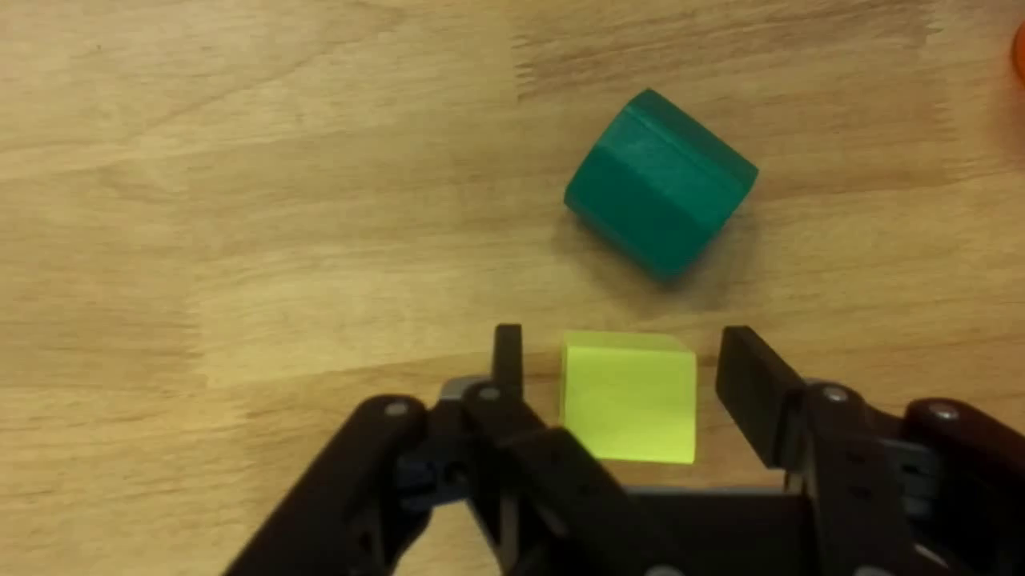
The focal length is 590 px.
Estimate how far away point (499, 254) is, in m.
0.185
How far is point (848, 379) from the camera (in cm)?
17.9
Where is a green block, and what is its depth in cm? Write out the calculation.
Position in the image: (660, 185)
Edge pixels: (599, 140), (718, 231)
Size in pixels = √((718 − 599)² + (231 − 140)²) = 150 px
Real size ≈ 3.7 cm
Distance = focal length × real size ÷ size in pixels = 590 × 3.7 ÷ 150 = 14.6 cm
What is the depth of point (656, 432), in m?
0.151
